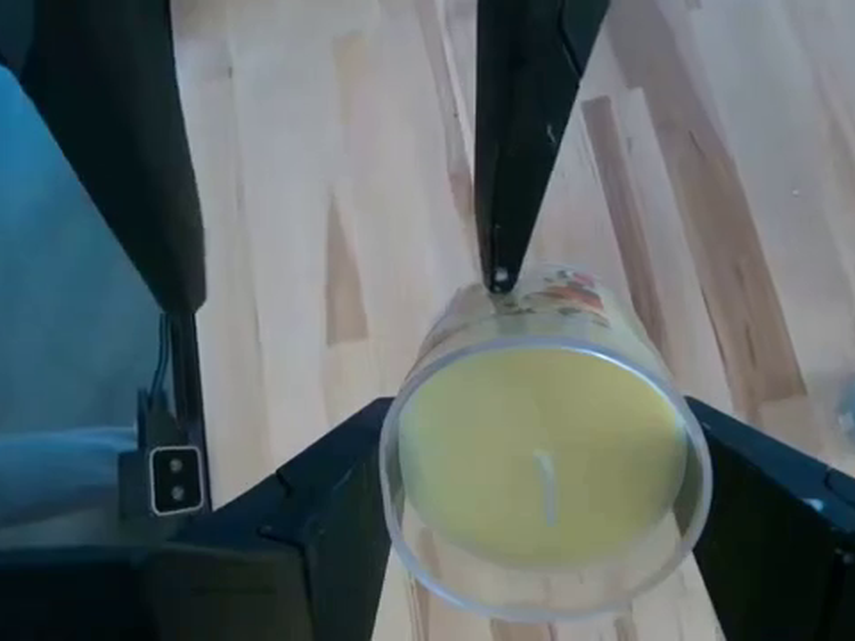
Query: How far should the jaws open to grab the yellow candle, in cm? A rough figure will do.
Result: 5
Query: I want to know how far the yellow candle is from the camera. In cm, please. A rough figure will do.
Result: 9
